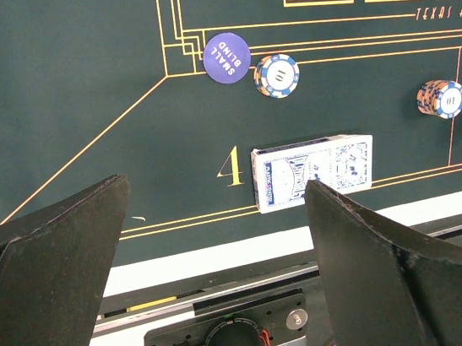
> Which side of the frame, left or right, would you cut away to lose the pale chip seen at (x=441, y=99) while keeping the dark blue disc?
right
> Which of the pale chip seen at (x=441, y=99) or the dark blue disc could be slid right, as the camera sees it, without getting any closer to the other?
the pale chip
